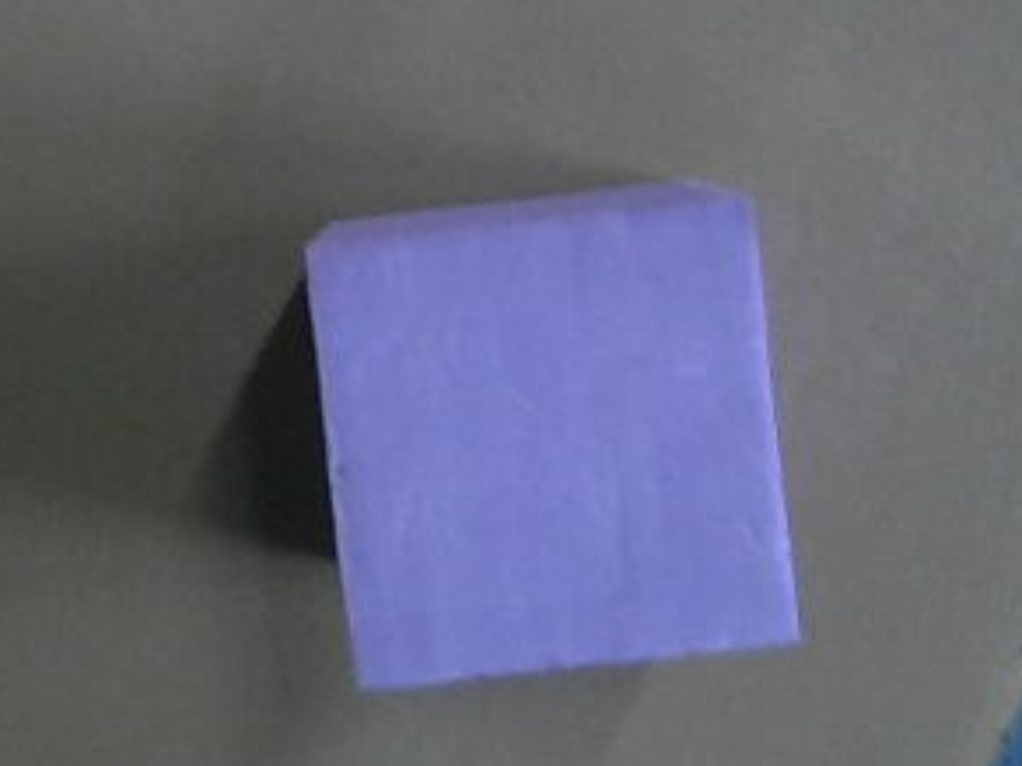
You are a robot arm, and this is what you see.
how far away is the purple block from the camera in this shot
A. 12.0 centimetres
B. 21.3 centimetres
B.
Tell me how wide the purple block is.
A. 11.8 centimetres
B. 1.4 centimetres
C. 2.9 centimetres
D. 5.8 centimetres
D.
